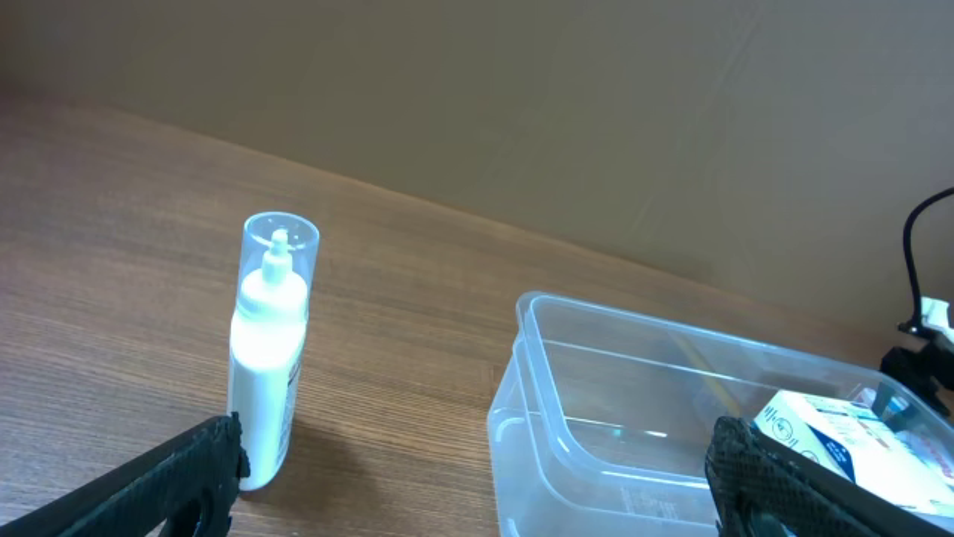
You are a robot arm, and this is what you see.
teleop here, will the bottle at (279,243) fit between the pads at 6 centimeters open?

Yes.

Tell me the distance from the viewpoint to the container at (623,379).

About 34.5 centimeters.

